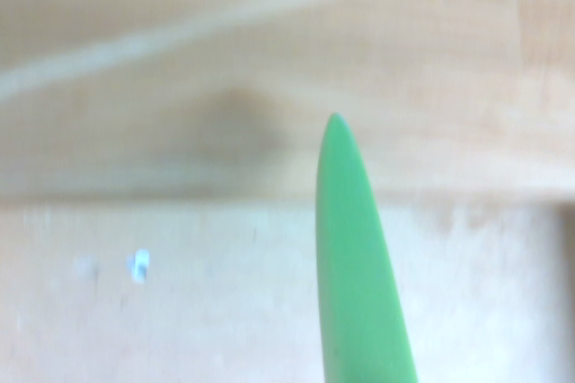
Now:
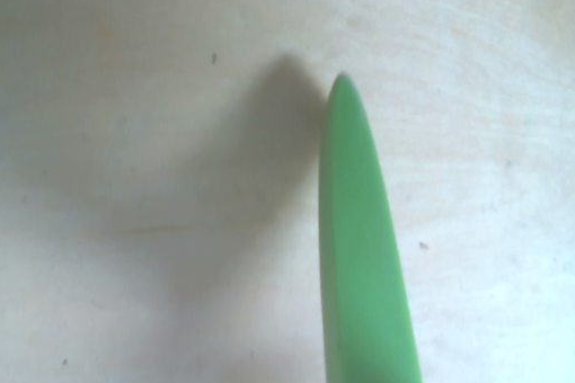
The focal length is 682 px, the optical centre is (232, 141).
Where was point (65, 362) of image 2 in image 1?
out of view
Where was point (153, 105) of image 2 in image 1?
[227, 255]
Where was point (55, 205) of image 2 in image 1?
[177, 306]
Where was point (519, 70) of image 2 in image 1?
[412, 240]
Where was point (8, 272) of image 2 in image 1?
[153, 340]
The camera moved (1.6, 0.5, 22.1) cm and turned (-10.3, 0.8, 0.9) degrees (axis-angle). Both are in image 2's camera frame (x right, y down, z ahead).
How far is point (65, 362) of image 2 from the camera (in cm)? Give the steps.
Match in image 1: out of view, so can't triangulate
Depth by eye ~ 21.4 cm
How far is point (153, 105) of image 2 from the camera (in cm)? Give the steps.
Match in image 1: (227, 255)
Lens distortion: small
Without the rotation = (227, 255) rotated by (10.3, -0.8, -0.9) degrees = (218, 132)
Parallax in x = 218 - 153 = 65 px
Pixels from centre = 218 - 232 = -14 px
Depth = (focal length * move right - pixels from centre * move ahead) / parallax = (682 * 1.6 - (-14) * 22.1) / 65 = (1091.2 - (-309.4)) / 65 = 1400.6 / 65 = 21.5 cm
